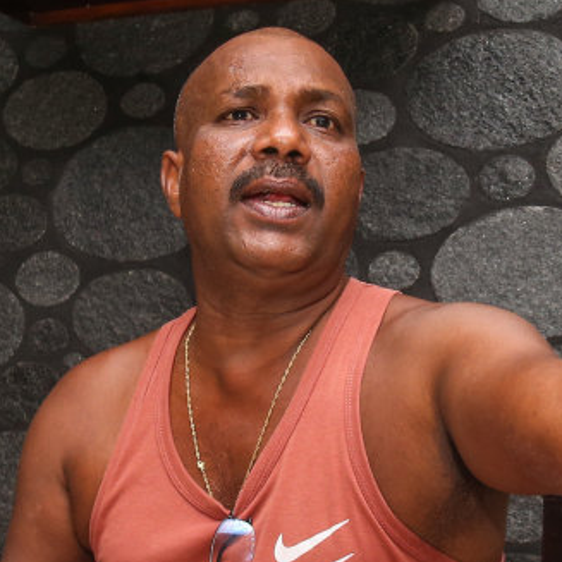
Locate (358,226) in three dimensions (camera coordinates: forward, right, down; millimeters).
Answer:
(1949, 137, -98)

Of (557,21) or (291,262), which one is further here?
(557,21)

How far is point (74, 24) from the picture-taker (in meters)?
2.25

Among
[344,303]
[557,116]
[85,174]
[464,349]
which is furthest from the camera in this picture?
[85,174]

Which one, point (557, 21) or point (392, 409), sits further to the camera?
point (557, 21)

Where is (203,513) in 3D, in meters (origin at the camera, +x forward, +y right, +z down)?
(1.22, -0.08, 0.25)

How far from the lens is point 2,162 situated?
2.25 meters

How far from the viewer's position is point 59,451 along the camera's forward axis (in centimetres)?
140

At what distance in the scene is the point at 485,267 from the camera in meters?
1.84

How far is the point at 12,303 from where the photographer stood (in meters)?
2.19

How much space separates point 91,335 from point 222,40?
0.62 metres

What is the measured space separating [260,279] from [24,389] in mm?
992

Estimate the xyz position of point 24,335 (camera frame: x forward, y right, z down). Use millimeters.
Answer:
(2168, -500, 106)

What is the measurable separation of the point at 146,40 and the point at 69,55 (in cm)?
18

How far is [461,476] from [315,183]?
39 cm

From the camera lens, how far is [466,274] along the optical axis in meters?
1.85

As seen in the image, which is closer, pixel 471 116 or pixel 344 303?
pixel 344 303

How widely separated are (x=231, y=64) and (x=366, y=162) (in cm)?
60

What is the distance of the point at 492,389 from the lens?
3.38 ft

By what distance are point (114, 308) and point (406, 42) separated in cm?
74

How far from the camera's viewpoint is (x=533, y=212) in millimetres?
1815

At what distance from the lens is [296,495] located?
116cm

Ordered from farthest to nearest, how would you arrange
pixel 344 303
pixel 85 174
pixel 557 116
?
1. pixel 85 174
2. pixel 557 116
3. pixel 344 303
